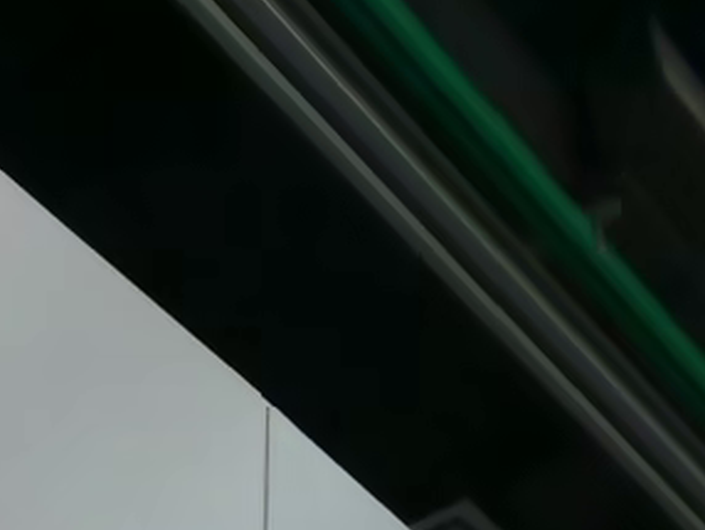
> If you measured straight from the spot at pixel (351, 316) to the spot at pixel (267, 474) with a ruler, what would you get?
about 184 cm
> If you measured straight from the spot at pixel (257, 526) to the spot at pixel (491, 331) with a ruler, what would you get?
about 185 cm
> If you measured straight from the spot at pixel (314, 168) to the spot at pixel (242, 250) with a ruler, what would you get?
about 24 cm
